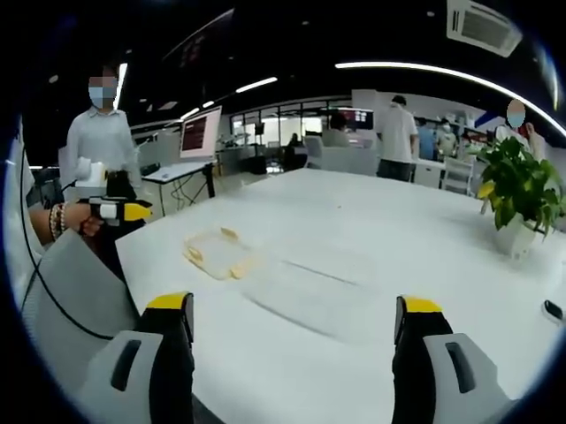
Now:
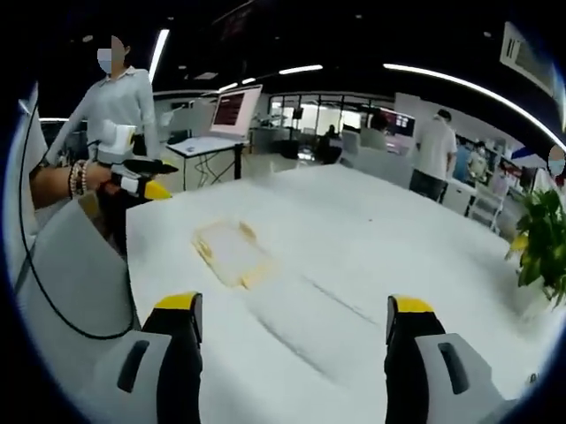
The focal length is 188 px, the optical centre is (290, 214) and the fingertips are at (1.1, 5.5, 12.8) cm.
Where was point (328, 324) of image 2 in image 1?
[320, 294]
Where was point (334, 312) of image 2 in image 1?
[324, 284]
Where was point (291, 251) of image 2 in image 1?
[272, 243]
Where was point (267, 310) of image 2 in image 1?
[259, 292]
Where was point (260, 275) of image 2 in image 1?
[249, 267]
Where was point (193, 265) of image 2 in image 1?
[185, 271]
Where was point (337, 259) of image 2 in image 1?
[317, 243]
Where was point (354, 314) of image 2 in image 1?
[346, 284]
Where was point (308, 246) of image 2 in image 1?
[287, 236]
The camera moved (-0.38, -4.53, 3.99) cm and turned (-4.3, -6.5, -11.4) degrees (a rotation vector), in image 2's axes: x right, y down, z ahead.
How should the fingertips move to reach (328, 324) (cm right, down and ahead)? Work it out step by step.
Same point in image 1: (320, 294)
Lens distortion: too large to triangulate
Depth by eye ~ 22.6 cm
Right of the camera ~ 5.4 cm
Down from the camera ~ 15.5 cm
From the fingertips = (right, down, depth) - fingertips = (5.4, 15.5, 22.6) - (1.1, 5.5, 12.8) = (4.3, 10.0, 9.8) cm
If I closed now, would that point be between the fingertips? no
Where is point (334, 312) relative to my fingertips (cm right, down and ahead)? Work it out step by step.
Same point in image 1: (324, 284)
Lens distortion: too large to triangulate
Depth by eye ~ 24.6 cm
Right of the camera ~ 6.6 cm
Down from the camera ~ 14.6 cm
From the fingertips = (right, down, depth) - fingertips = (6.6, 14.6, 24.6) - (1.1, 5.5, 12.8) = (5.5, 9.1, 11.8) cm
If I closed now, would that point be between the fingertips? no
